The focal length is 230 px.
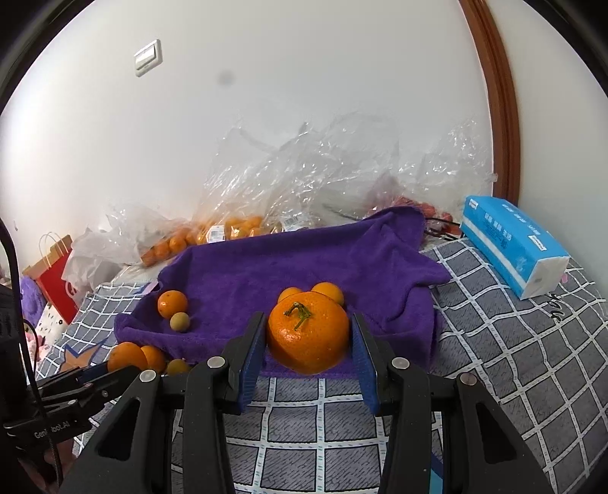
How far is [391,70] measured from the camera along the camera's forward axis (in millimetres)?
331

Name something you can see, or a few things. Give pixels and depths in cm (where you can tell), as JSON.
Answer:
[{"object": "red paper bag", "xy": [53, 274]}, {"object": "green stem", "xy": [304, 312], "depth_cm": 10.3}, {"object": "purple towel", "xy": [304, 262], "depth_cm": 32.4}, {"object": "blue tissue pack", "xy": [513, 243]}]

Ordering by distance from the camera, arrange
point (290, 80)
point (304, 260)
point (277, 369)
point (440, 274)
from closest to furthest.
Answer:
point (277, 369) → point (440, 274) → point (304, 260) → point (290, 80)

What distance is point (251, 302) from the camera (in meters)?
0.271

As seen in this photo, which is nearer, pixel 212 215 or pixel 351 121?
pixel 351 121

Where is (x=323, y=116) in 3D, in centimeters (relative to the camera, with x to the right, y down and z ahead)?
(3.0, -27.9, 39.8)

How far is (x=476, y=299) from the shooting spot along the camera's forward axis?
192 mm

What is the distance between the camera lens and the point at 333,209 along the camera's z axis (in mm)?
365

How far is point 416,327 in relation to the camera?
0.158 meters

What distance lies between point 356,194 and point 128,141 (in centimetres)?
59.0

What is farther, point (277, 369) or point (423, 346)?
point (277, 369)

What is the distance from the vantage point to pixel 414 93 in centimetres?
35.1

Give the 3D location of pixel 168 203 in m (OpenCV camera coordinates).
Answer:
(-0.355, -0.140, 0.509)

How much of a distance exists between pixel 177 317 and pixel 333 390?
19.2cm

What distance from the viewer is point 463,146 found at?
313 millimetres

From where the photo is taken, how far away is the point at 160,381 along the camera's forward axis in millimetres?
62

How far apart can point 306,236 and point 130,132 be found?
55.3 centimetres

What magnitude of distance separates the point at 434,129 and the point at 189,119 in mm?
528
